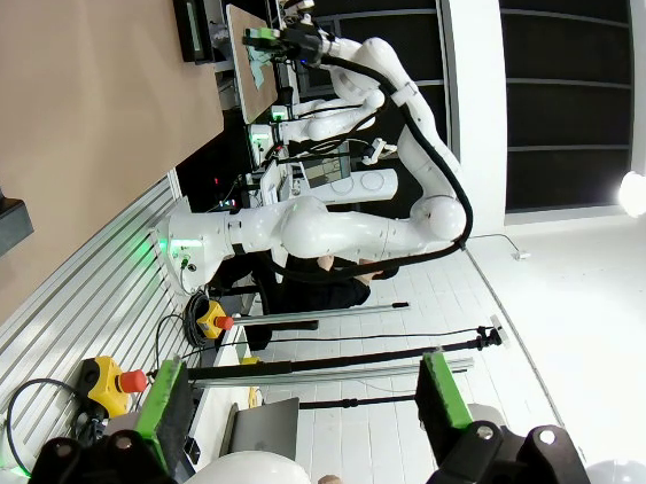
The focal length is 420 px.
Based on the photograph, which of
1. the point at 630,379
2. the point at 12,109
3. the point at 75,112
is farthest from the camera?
the point at 630,379

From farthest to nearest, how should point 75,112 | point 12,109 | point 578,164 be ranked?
point 578,164
point 75,112
point 12,109

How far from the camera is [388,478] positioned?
7.716ft

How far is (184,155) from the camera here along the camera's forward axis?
764 millimetres

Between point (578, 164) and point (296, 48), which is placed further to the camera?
point (578, 164)

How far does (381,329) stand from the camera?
3827 millimetres

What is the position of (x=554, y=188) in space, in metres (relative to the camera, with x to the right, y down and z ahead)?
(3.275, -0.760, 5.220)

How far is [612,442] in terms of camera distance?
222.0 centimetres

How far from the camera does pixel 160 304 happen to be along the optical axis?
903mm

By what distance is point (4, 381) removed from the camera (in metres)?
0.399

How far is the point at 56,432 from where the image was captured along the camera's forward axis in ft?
1.558

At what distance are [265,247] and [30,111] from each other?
2.296 feet

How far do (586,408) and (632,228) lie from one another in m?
3.602

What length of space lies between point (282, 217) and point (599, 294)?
412.9 cm

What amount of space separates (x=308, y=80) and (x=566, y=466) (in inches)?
196.31

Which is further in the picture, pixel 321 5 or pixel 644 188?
pixel 321 5

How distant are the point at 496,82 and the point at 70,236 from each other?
4.994m

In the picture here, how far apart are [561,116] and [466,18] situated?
1923 millimetres

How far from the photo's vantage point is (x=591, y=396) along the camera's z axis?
103.29 inches

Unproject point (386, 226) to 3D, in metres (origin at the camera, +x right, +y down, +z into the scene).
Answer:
(0.146, -0.036, 0.951)

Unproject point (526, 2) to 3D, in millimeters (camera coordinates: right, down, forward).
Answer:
(2553, -2976, 4144)

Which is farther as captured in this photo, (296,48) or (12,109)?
(296,48)

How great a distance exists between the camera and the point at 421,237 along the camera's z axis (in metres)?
0.943
